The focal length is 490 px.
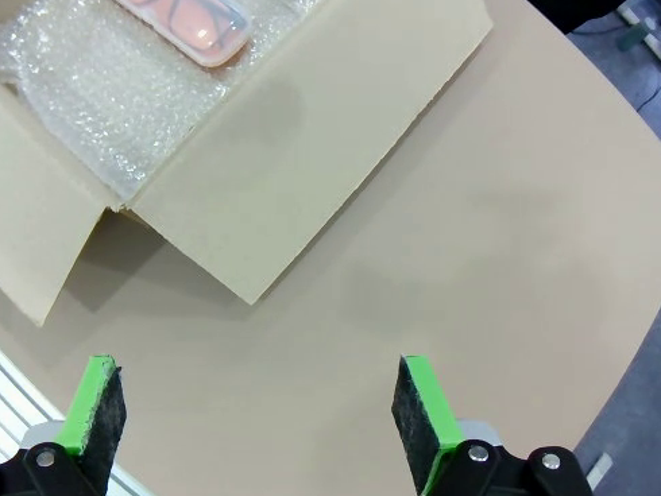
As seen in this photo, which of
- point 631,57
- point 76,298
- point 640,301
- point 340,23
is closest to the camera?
point 340,23

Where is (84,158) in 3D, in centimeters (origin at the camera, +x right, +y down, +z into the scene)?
(-19.5, -7.2, 35.2)

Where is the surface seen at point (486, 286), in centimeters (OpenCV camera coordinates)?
(13.6, 3.3, 41.4)

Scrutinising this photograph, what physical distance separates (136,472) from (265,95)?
0.321 metres

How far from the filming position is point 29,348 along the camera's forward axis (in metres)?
0.360

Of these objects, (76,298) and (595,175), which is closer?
(76,298)

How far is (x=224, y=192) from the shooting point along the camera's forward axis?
0.321 meters

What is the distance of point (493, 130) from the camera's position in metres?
0.428

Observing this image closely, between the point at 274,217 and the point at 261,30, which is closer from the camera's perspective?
the point at 274,217

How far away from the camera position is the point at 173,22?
390mm

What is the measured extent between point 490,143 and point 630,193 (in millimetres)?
175

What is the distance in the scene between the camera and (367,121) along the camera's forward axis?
36.7cm

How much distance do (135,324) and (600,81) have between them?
1.700 ft

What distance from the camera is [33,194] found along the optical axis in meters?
0.281

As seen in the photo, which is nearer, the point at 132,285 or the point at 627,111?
the point at 132,285

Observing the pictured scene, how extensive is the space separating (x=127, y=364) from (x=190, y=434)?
0.078 metres

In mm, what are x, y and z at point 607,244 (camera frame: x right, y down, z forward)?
(277, -3, 436)

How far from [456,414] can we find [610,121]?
0.337m

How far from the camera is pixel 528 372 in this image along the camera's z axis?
41.4 cm

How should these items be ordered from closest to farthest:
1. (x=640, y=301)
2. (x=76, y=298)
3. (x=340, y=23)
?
(x=340, y=23), (x=76, y=298), (x=640, y=301)

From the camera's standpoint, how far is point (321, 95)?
33.8cm

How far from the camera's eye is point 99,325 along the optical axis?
369 millimetres

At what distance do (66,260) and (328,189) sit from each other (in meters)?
0.196
